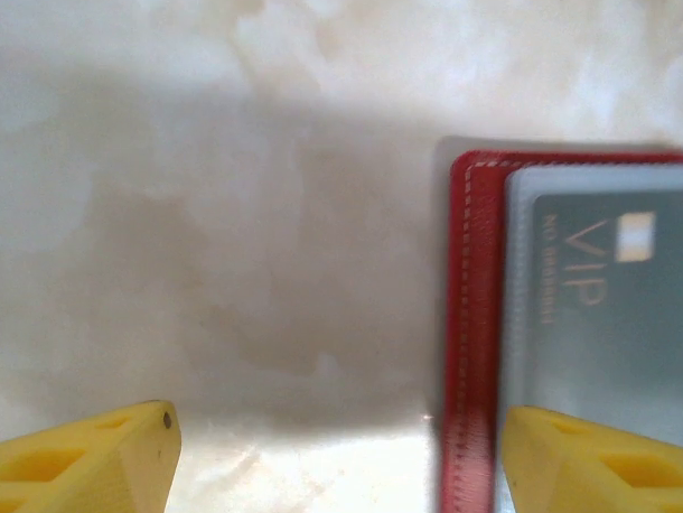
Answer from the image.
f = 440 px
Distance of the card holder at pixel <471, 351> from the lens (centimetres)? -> 10.9 cm.
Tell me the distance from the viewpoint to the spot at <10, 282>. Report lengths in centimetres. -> 9.7 cm.
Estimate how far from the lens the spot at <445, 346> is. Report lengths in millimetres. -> 111 mm.
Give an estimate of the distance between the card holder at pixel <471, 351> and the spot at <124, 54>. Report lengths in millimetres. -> 104 mm.
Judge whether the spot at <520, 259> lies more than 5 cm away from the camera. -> Yes.
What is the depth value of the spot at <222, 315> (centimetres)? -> 10.4 cm.
